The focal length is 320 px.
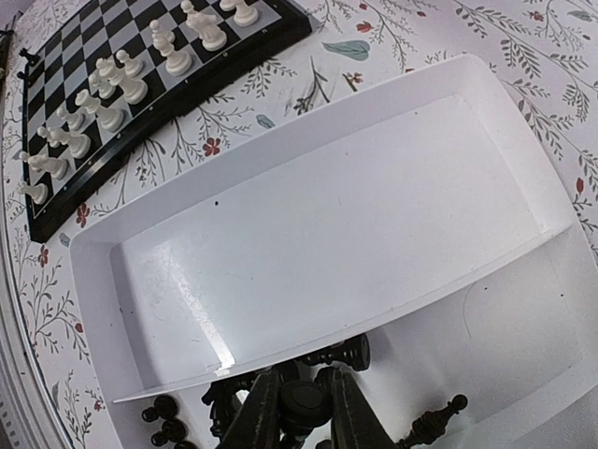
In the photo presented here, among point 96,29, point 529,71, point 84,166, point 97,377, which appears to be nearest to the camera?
point 97,377

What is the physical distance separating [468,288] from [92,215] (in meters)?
0.257

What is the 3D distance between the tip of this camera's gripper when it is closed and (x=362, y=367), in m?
0.052

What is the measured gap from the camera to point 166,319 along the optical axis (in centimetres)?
17.6

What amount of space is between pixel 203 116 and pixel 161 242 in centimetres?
9.0

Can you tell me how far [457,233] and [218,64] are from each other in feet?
0.598

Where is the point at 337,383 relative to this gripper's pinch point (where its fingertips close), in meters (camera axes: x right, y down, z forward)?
(0.009, -0.006, -0.010)

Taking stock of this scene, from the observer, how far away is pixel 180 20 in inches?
8.44

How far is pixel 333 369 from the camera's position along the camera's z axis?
143 mm

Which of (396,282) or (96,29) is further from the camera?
(96,29)

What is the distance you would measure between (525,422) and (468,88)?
0.638 feet

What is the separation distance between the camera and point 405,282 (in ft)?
0.506

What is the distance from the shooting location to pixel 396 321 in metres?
0.151

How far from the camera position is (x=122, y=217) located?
0.167 meters

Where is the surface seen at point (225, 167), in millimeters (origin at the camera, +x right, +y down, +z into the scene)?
(-40, -29, 164)

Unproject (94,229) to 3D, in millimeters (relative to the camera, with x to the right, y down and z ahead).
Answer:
(-125, 4, 166)

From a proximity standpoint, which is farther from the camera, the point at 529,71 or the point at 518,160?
the point at 529,71

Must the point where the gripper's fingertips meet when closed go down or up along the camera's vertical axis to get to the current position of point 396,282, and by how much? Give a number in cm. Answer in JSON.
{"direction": "up", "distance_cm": 2.1}

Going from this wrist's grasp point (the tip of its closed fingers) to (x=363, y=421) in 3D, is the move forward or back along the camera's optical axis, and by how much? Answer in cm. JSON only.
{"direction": "back", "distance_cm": 2.9}

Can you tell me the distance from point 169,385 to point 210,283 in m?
0.068

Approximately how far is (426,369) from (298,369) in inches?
2.61

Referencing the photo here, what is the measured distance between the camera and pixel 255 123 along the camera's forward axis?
7.65 inches

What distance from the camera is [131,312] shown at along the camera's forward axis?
0.182 metres

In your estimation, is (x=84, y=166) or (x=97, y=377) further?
(x=84, y=166)

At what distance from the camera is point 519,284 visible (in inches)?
5.52

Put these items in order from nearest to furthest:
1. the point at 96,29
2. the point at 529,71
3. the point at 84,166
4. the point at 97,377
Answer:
the point at 97,377
the point at 529,71
the point at 84,166
the point at 96,29

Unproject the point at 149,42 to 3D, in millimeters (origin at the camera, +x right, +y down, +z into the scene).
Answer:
(-125, -149, 216)
